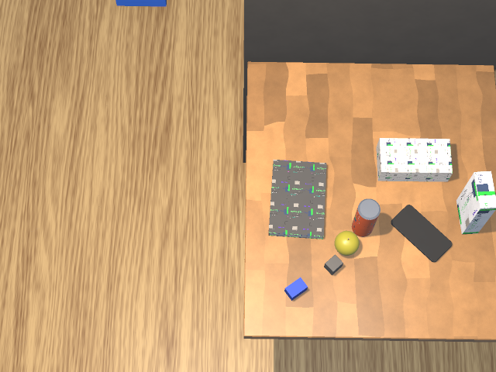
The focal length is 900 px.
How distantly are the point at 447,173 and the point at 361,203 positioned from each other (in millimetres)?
263

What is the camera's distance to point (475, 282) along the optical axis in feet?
7.125

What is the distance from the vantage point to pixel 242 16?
10.623ft

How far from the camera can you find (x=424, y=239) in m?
2.203

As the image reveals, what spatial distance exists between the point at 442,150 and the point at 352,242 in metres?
0.336

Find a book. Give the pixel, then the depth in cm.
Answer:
(297, 199), 222.7 cm

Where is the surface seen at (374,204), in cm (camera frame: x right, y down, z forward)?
(29.6, 4.3, 210.1)

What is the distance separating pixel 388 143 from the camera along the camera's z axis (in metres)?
2.241

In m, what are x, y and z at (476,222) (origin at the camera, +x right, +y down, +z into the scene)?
(0.543, 0.088, 2.138)

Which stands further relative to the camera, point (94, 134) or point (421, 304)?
point (94, 134)

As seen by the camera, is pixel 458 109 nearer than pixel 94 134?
Yes

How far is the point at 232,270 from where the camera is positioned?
9.469ft

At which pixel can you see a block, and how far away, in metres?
(296, 288), 2.134 metres

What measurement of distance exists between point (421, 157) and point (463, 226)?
198mm

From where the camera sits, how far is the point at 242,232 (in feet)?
9.626

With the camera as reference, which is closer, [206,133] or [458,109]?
[458,109]

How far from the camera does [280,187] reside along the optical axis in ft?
7.342

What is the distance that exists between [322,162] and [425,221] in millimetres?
299

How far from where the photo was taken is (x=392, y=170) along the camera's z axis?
7.265 feet
